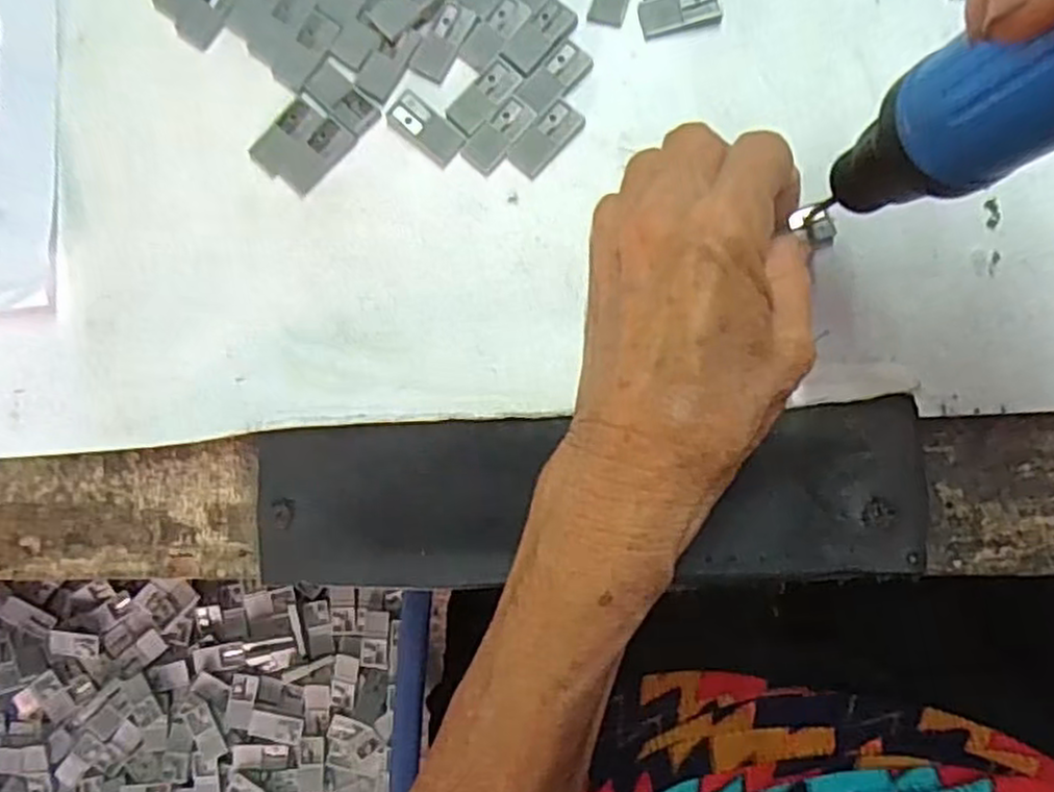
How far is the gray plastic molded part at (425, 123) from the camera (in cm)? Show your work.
Opposite edges: (395, 102), (457, 154)
True size ≈ 2.9 cm
Apparent size = √((457 - 395)² + (154 - 102)²) = 81 px
Focal length ≈ 770 px
Depth = focal length · true size / apparent size = 770 · 2.9 / 81 = 27.6 cm
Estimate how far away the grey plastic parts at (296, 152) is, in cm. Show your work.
Opposite edges: (329, 117), (273, 178)
True size ≈ 2.9 cm
Apparent size = √((329 - 273)² + (178 - 117)²) = 83 px
Depth = focal length · true size / apparent size = 770 · 2.9 / 83 = 26.9 cm
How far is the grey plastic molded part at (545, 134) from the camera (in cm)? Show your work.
Opposite edges: (516, 169), (575, 110)
True size ≈ 2.9 cm
Apparent size = √((575 - 516)² + (169 - 110)²) = 83 px
Depth = focal length · true size / apparent size = 770 · 2.9 / 83 = 26.9 cm
